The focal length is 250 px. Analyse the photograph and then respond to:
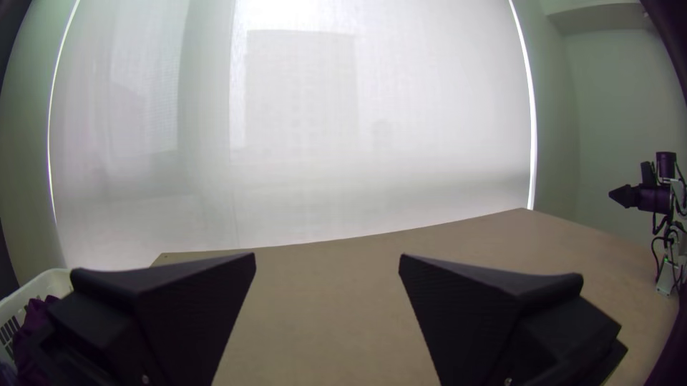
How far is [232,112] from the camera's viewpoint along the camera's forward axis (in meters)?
0.524

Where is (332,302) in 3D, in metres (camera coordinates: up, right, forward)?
(-0.151, 0.009, 0.335)

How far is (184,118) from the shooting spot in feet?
1.614

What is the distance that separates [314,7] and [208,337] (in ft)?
2.353

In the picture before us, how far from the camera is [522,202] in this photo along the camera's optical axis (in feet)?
2.903

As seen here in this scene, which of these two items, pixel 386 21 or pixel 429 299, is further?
pixel 386 21

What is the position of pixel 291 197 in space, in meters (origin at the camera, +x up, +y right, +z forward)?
(0.000, -0.084, 0.599)

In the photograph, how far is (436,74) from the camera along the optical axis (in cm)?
64.7

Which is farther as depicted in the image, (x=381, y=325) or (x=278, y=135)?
(x=278, y=135)

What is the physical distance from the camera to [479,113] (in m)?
0.719

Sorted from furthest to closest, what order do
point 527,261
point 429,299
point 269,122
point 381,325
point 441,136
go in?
point 441,136
point 269,122
point 527,261
point 381,325
point 429,299

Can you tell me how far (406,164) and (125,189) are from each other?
76.6cm

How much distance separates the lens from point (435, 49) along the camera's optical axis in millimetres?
631

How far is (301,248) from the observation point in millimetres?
538

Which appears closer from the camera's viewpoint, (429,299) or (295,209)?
(429,299)

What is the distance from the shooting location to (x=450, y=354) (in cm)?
6.3

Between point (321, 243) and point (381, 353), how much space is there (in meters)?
0.351

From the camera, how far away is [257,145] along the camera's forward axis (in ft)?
1.820

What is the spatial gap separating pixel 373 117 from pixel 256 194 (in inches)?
14.10

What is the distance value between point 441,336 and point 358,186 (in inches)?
22.79

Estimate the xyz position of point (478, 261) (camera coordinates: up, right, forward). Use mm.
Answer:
(-124, 292, 398)

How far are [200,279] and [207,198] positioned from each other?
538 millimetres

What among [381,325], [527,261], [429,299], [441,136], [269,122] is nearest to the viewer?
[429,299]
